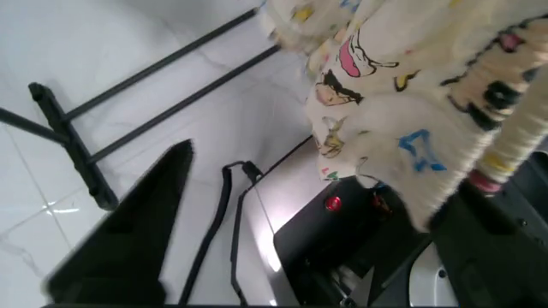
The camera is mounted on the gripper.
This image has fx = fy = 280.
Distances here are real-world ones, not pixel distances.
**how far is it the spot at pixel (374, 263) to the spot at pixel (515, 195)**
About 0.163 meters apart.

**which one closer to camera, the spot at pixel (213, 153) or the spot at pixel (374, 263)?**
The spot at pixel (374, 263) sits closer.

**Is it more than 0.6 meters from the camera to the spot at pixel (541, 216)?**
No.

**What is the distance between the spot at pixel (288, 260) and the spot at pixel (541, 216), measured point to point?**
0.338 meters

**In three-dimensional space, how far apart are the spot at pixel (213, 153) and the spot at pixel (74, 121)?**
The distance is about 0.385 meters.

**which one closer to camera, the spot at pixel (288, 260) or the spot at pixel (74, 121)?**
The spot at pixel (288, 260) is the nearer one.

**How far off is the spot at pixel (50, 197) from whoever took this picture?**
It's about 0.693 meters away.

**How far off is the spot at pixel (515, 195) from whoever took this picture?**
0.289 meters from the camera.

